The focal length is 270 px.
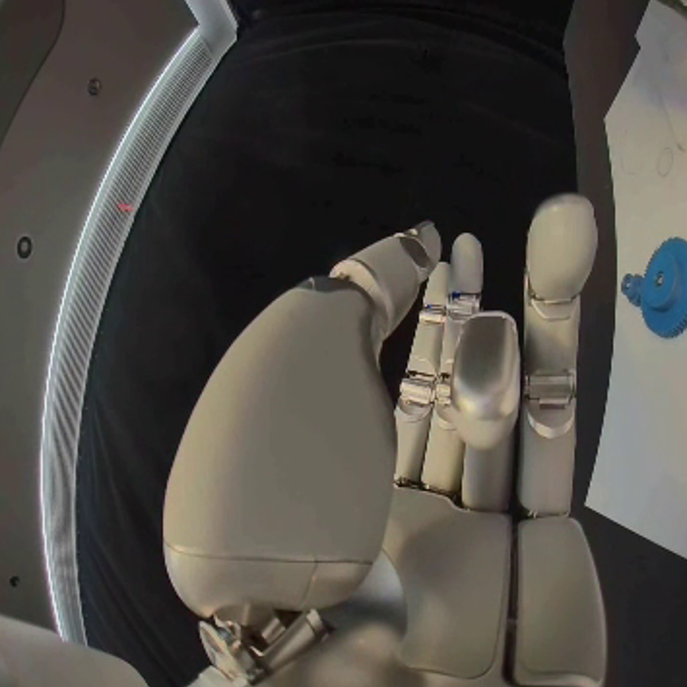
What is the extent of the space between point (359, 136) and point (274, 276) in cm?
38.8

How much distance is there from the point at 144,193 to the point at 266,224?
0.781 metres

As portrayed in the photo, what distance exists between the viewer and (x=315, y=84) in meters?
0.720

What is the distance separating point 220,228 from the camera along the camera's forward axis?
74.1cm

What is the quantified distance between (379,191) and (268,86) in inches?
24.81

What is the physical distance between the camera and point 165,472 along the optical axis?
2.288 feet

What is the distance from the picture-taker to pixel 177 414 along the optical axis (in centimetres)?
70.8

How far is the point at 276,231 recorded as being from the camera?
674 millimetres

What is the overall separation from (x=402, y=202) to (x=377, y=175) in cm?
9.5

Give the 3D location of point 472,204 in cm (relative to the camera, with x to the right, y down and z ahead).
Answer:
(29.6, -25.9, 52.7)

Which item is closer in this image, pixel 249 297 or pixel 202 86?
pixel 249 297

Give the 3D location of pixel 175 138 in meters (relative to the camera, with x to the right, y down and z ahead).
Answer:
(-0.782, -0.726, 0.922)

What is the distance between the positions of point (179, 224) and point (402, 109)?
80.1 cm

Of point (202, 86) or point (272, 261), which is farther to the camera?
point (202, 86)

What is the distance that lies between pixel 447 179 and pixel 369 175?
0.643 feet

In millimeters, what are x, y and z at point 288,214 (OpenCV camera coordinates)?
(-153, -276, 669)

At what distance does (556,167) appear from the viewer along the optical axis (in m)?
0.469

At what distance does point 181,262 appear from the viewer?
77.7 centimetres

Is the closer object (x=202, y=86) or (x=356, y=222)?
(x=356, y=222)

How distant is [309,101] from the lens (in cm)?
71.4

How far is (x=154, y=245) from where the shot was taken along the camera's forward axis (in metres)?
0.842
